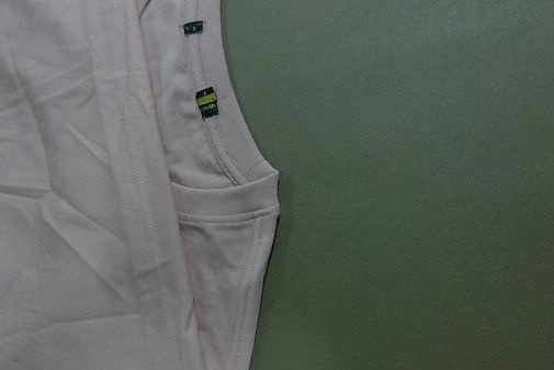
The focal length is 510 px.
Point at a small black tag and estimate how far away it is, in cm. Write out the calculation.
Position in the image: (205, 97)
Endpoints: (203, 89), (212, 116)
Apparent size = √((212 - 203)² + (116 - 89)²) = 28 px
True size ≈ 1.8 cm
Depth = focal length × true size / apparent size = 510 × 1.8 / 28 = 32.8 cm
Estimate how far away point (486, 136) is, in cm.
25.9
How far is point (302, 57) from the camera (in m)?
0.294
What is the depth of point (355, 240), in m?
0.275
